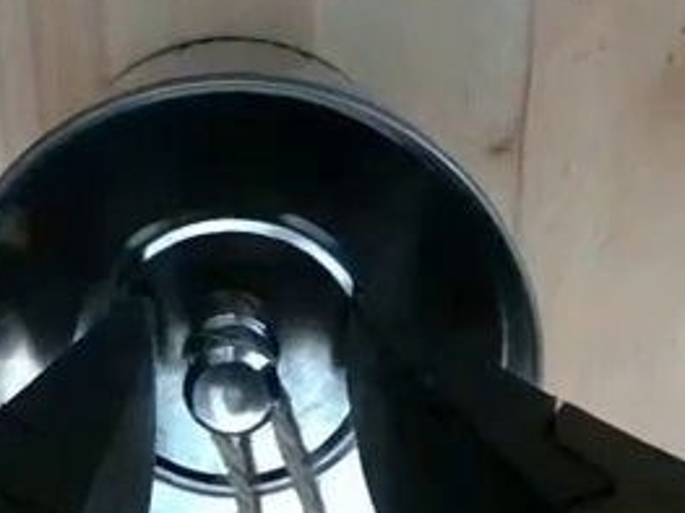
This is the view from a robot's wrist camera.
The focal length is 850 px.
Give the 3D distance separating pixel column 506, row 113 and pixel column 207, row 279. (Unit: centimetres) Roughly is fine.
Best guess: 11 centimetres.
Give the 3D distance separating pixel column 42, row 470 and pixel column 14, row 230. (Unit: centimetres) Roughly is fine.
Best guess: 5 centimetres.
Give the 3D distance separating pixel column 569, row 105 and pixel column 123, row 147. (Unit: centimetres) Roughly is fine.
Best guess: 12 centimetres.
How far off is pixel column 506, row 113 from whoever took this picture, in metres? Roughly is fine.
Close to 0.19 metres.
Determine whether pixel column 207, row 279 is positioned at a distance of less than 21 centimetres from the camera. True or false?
True.
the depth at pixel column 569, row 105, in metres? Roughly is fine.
Around 0.19 metres.
